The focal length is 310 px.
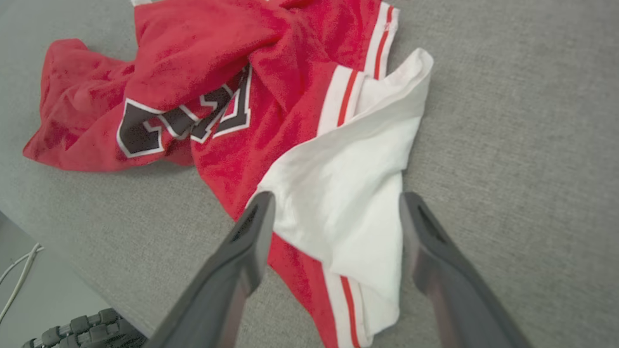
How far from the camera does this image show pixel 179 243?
8.38 inches

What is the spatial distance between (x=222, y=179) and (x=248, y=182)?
0.021 meters

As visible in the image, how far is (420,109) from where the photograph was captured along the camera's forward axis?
174mm

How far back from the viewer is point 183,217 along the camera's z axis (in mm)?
217

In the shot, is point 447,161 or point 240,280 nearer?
point 240,280

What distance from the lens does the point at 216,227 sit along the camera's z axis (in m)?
0.206

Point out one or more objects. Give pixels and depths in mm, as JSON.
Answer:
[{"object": "sleeve", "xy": [345, 205], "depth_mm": 162}]

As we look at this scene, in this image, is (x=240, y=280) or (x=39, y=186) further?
(x=39, y=186)

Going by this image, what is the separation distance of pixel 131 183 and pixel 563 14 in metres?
0.323

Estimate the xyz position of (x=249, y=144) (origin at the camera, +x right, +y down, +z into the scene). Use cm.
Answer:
(-3.5, -1.8, 18.6)

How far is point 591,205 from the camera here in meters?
0.142

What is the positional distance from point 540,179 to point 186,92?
0.199 metres

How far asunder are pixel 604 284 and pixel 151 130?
10.14 inches

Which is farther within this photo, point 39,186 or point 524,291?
point 39,186

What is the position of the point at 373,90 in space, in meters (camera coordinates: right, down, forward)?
(0.038, -0.050, 0.182)

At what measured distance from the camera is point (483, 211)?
156 mm

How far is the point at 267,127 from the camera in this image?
0.183 metres

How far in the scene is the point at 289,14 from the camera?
7.44 inches
